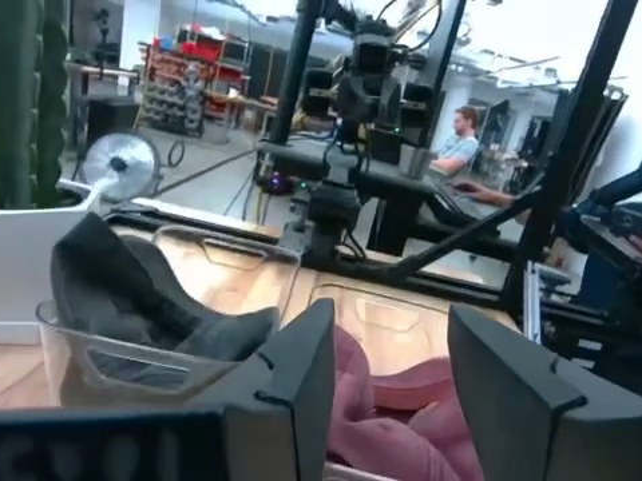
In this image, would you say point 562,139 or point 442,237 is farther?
point 442,237

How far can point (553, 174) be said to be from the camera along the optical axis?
72.4cm

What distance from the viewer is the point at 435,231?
41.68 inches

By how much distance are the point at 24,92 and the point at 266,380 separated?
45.7 centimetres

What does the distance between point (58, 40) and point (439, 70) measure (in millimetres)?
907

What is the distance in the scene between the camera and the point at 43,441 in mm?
37

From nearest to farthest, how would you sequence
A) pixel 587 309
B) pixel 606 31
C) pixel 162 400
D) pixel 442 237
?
pixel 162 400
pixel 606 31
pixel 587 309
pixel 442 237

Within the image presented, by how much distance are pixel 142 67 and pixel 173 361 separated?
421.3cm

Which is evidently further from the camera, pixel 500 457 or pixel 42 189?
pixel 42 189

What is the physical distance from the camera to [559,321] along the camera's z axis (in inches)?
29.85

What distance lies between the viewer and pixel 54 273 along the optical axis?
0.320 meters

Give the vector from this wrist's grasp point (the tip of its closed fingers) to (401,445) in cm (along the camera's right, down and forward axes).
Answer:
(3.2, 11.0, 16.0)

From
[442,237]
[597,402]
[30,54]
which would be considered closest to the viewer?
[597,402]

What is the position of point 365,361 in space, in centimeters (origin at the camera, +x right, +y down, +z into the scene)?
(3.2, 8.6, 30.7)

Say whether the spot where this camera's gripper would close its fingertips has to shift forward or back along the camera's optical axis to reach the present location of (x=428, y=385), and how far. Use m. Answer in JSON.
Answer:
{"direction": "forward", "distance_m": 0.299}

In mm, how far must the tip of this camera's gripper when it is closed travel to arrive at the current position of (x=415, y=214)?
997

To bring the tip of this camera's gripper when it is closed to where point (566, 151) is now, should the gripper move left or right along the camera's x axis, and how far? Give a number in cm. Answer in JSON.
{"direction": "right", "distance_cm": 40.3}

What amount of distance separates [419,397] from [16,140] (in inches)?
17.40

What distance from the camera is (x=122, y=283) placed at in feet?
1.168

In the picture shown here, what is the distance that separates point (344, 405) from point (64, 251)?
8.98 inches

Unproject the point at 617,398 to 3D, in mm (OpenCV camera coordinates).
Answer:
(43, 23, 58)

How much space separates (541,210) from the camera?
0.742 meters

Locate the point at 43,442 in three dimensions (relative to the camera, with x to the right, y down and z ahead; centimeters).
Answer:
(-2.3, 1.7, 3.8)

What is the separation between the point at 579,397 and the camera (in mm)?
59

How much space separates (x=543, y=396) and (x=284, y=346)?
0.143 ft

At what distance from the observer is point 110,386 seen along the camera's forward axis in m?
0.346

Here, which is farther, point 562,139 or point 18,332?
point 562,139
